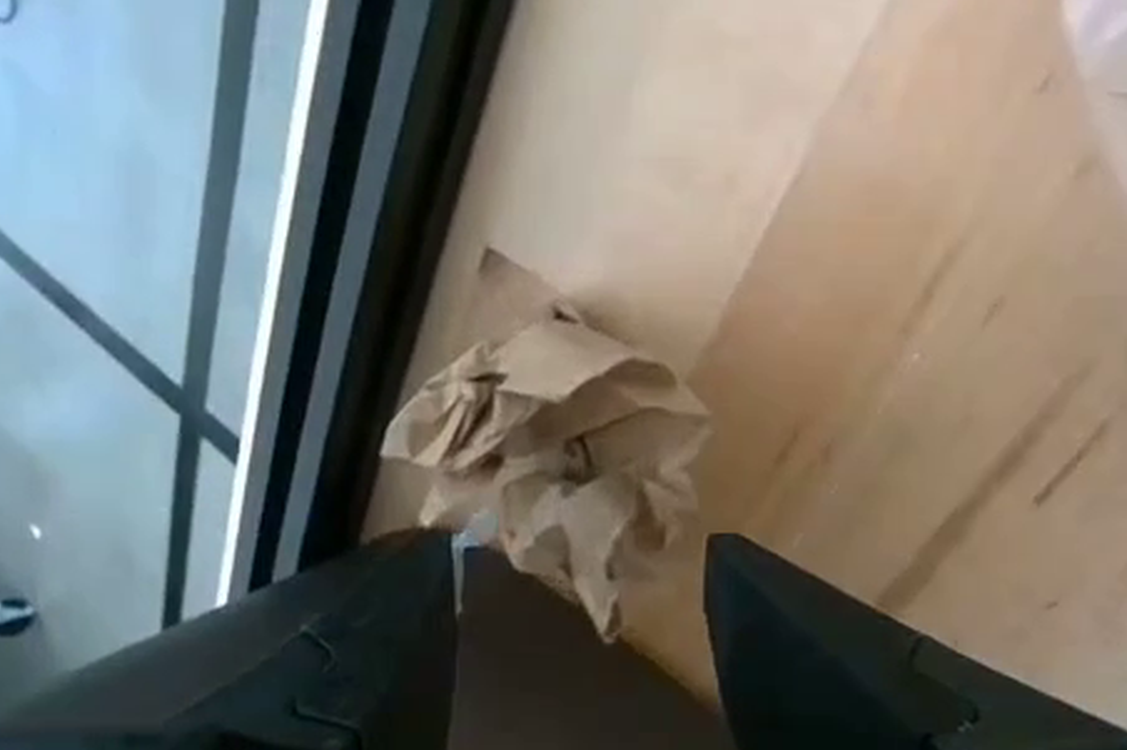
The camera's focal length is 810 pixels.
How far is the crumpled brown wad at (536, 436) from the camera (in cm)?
12.2
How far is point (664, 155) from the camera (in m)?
0.119
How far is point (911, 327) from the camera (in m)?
0.108
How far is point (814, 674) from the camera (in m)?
0.076
